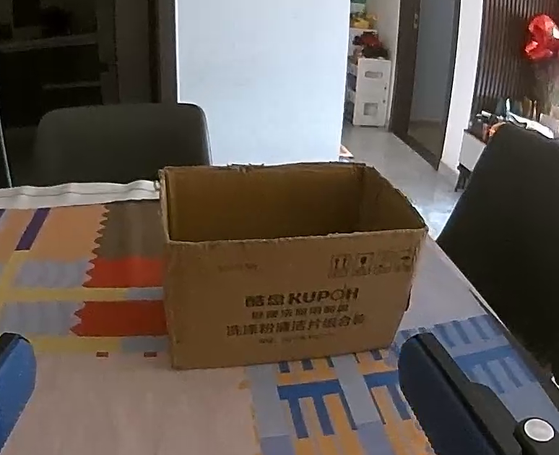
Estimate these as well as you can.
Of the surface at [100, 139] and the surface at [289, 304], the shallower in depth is the surface at [289, 304].
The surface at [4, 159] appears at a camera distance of 1.53 m.
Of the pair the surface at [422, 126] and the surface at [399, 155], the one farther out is the surface at [422, 126].
